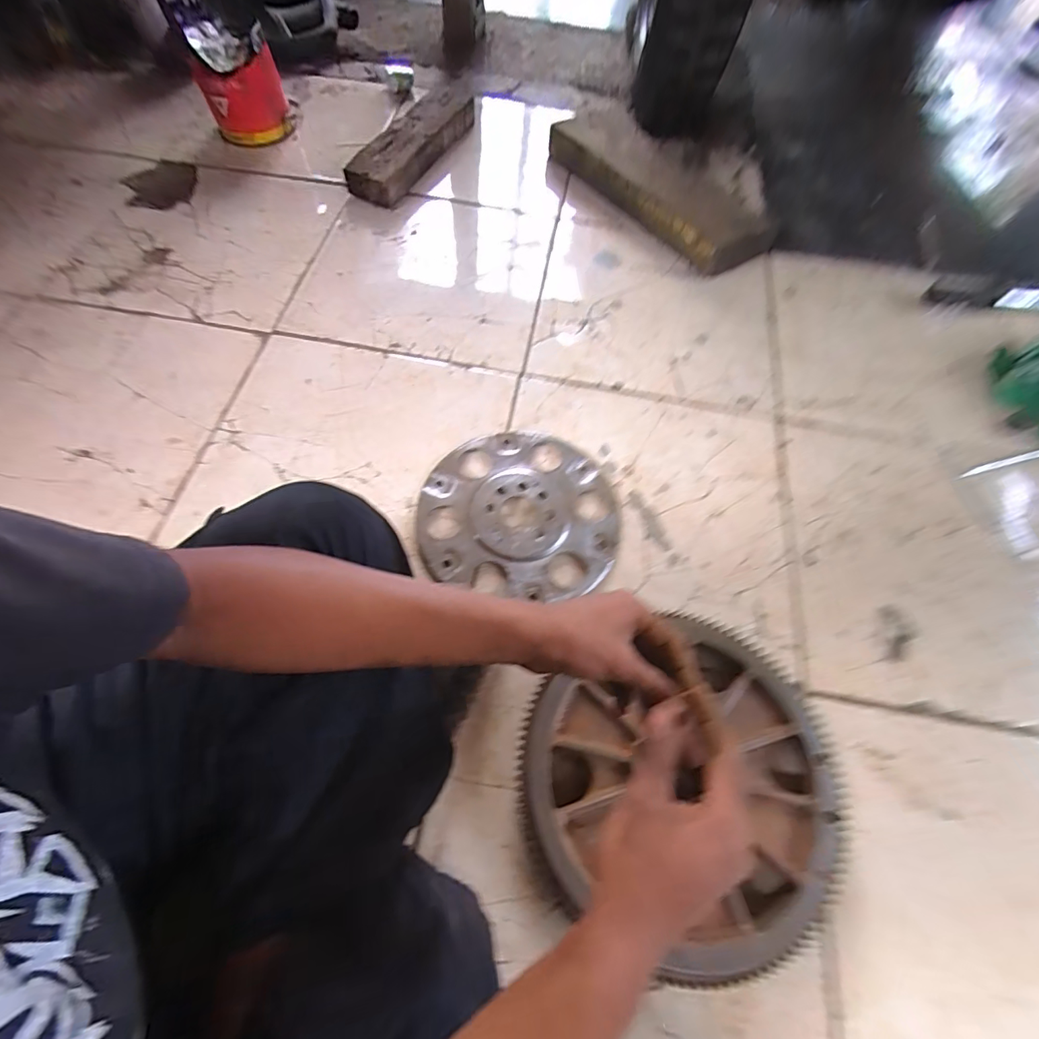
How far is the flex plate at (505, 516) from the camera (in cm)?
65.1
